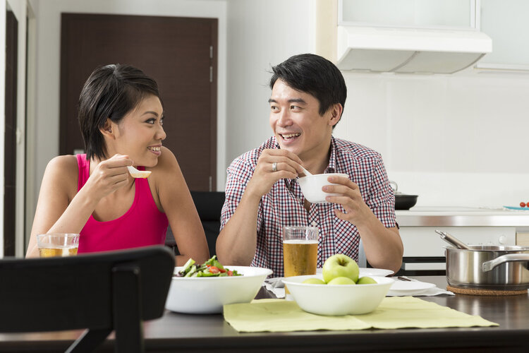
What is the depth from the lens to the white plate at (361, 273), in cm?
140.6
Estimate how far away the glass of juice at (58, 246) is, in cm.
119.8
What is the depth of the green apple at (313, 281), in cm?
108.1
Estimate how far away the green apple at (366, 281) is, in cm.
107.8
